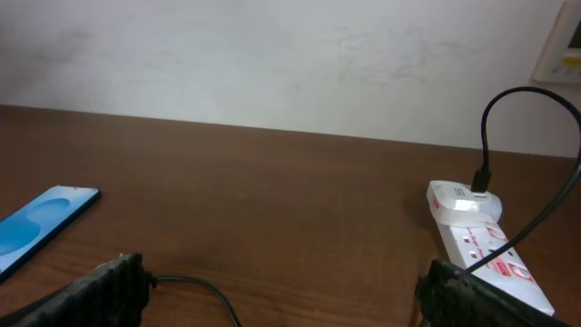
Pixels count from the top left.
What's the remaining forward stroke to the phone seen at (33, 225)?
About 20.7 cm.
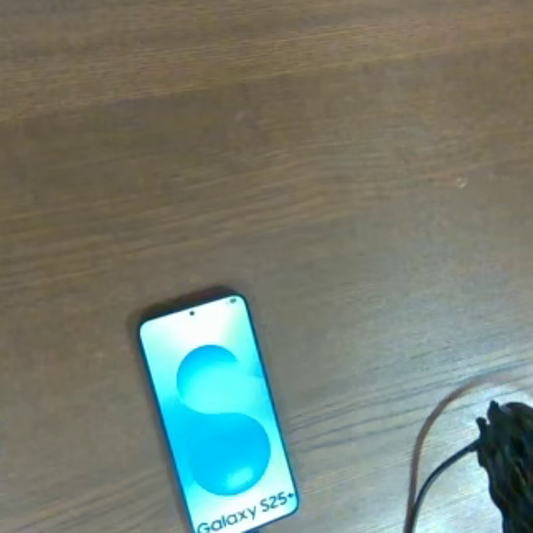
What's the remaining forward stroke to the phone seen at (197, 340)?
About 21.4 cm.
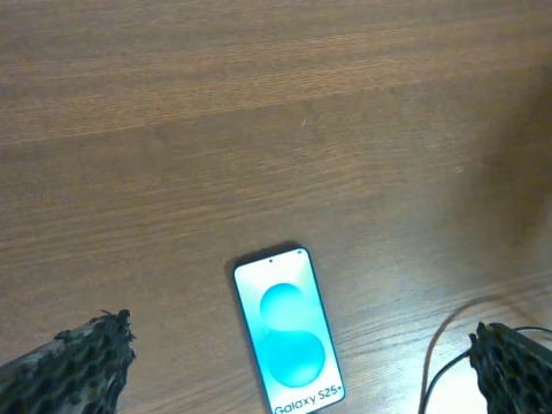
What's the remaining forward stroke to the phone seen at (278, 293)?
About 20.8 cm.
